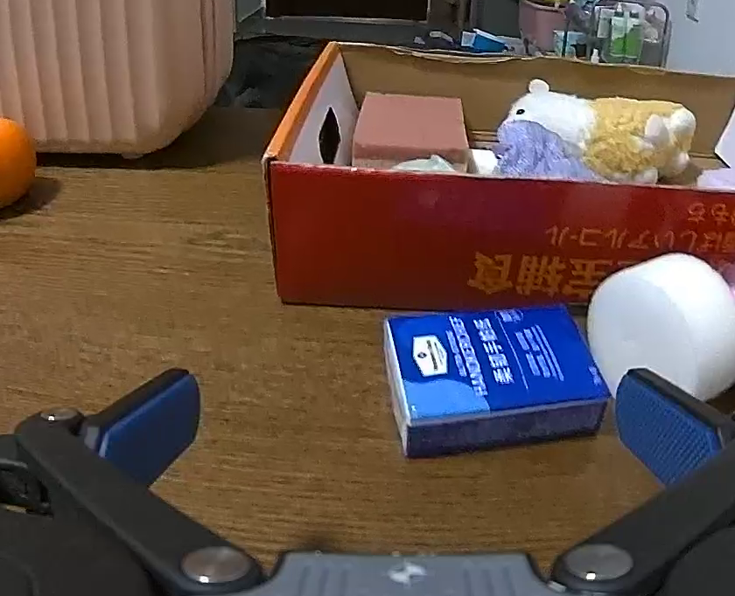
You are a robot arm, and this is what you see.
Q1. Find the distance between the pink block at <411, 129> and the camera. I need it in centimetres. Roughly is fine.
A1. Close to 40 cm.

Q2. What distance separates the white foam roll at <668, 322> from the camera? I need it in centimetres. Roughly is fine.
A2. Around 21 cm.

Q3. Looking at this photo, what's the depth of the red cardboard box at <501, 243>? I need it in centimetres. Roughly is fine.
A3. Roughly 27 cm from the viewpoint.

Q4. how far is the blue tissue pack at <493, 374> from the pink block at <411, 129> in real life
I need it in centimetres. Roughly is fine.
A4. About 22 cm apart.

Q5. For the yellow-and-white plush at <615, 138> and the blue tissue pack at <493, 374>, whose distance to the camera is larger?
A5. It's the yellow-and-white plush.

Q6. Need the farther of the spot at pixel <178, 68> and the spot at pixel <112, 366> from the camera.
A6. The spot at pixel <178, 68>, by depth.

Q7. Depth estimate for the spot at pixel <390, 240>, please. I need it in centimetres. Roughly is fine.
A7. Its depth is about 28 cm.

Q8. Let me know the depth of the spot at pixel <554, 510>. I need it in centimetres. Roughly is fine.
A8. Maybe 21 cm.

